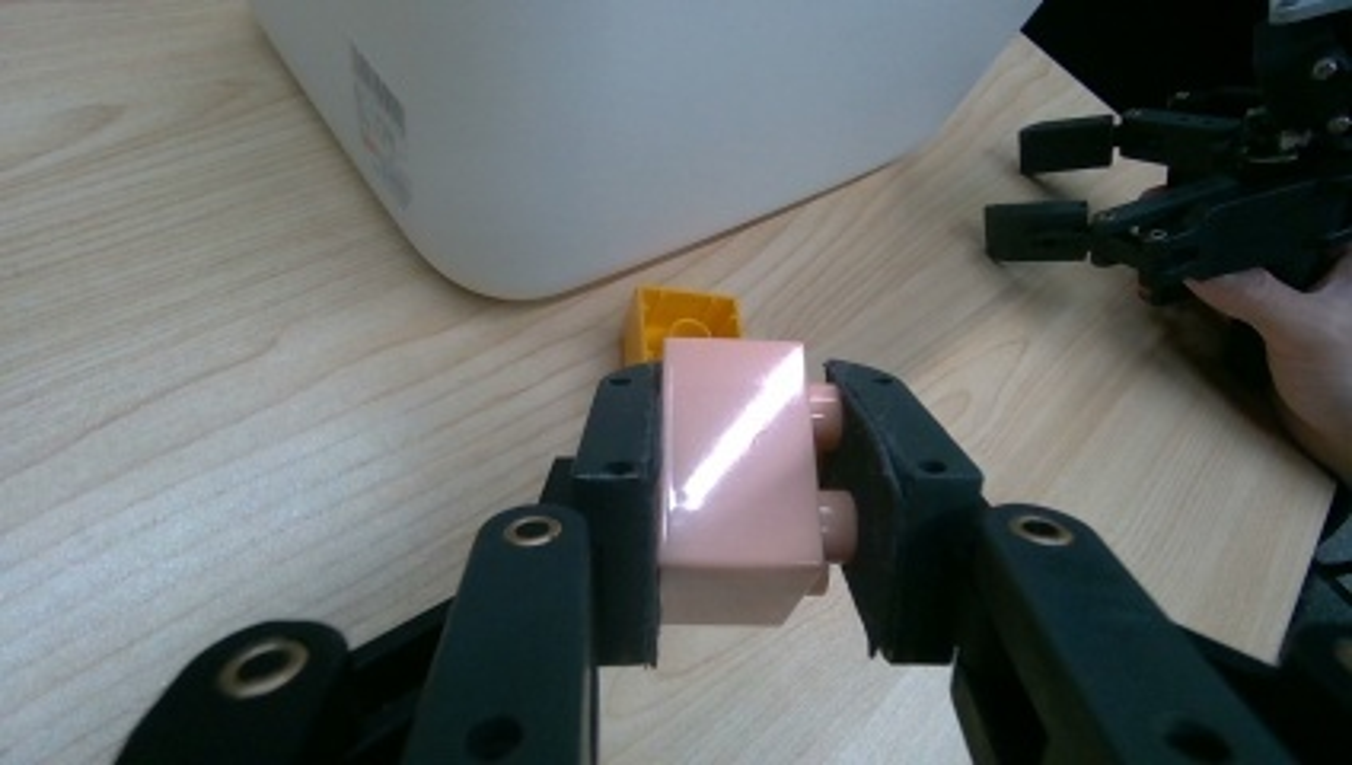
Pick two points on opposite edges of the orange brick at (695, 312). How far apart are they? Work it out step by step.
Real size: about 3.5 cm
Opposite edges: (625, 327), (735, 305)
Size in the image = sqrt((735 - 625)^2 + (327 - 305)^2) = 112 px
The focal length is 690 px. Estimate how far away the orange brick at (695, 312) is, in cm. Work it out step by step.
Depth = focal length * real size / size in the image = 690 * 3.5 / 112 = 21.6 cm
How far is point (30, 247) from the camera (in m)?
0.176
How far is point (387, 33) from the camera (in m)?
0.143
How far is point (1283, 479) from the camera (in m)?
0.291
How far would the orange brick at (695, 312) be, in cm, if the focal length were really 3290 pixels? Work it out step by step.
Depth = focal length * real size / size in the image = 3290 * 3.5 / 112 = 102.8 cm
